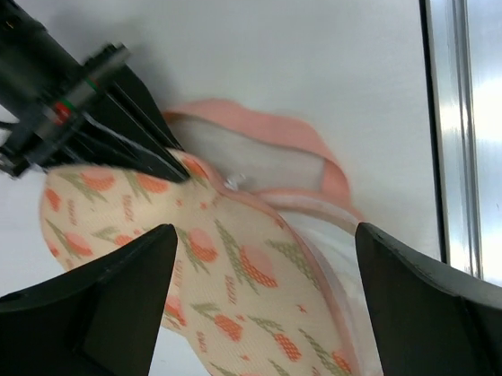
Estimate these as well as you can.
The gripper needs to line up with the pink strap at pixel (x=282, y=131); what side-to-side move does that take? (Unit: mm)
right by 13 mm
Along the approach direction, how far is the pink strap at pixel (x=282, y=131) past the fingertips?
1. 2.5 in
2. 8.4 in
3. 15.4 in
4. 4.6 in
4
